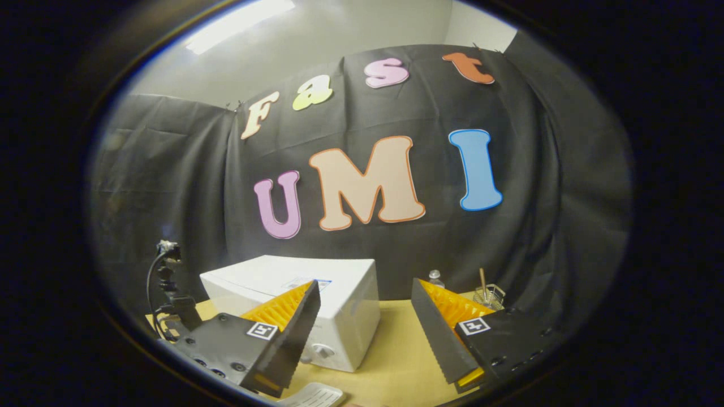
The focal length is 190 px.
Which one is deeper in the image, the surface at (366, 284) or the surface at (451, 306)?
The surface at (366, 284)
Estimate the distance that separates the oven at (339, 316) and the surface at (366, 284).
About 157 millimetres
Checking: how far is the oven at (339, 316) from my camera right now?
About 219 millimetres
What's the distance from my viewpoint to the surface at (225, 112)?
About 819 millimetres
